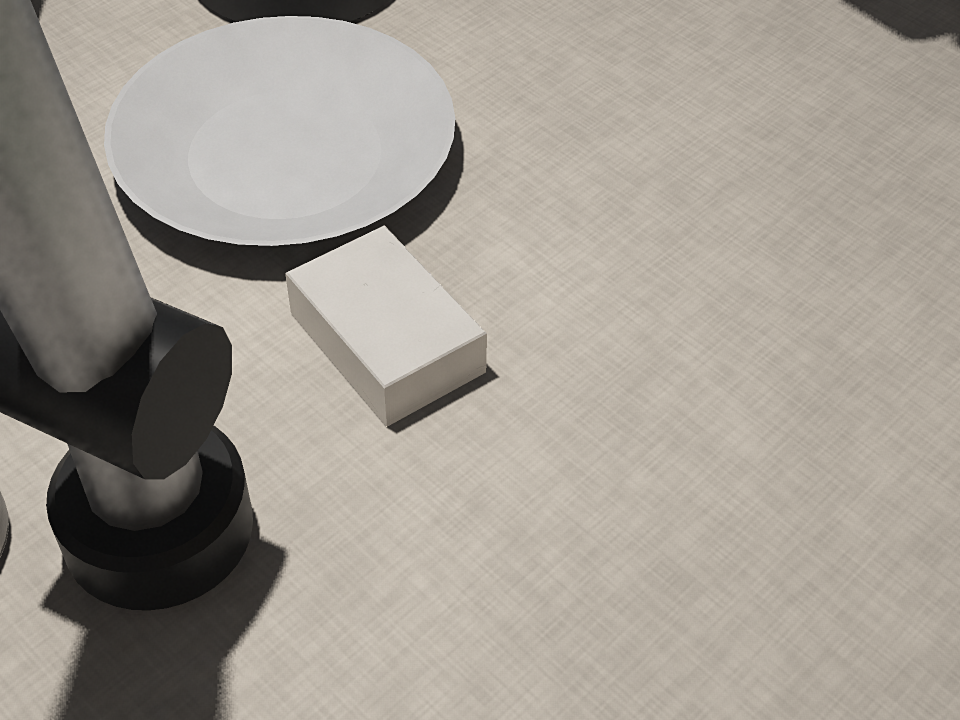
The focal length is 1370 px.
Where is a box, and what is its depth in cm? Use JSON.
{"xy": [387, 324], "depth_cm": 57.1}
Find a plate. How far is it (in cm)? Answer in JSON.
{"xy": [279, 130], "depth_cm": 68.4}
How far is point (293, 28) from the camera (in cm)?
71.1
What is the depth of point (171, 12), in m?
0.752
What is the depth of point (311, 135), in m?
0.682
